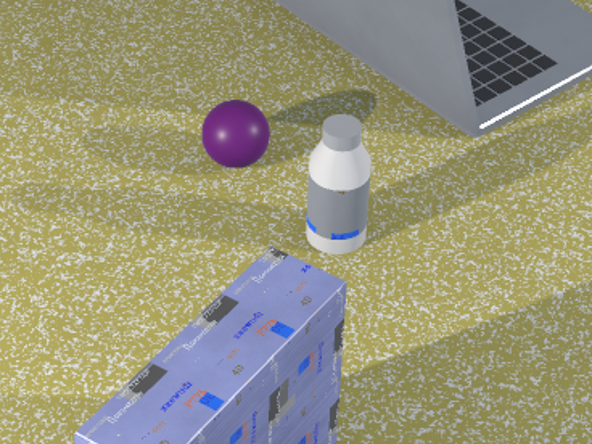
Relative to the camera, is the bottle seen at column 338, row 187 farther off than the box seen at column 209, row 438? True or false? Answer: True
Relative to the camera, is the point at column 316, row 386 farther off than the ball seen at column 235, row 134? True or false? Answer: False
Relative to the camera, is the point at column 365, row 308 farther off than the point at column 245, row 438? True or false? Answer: True
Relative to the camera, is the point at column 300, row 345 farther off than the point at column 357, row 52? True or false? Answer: False
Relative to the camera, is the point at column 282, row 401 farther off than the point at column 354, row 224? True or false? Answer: False
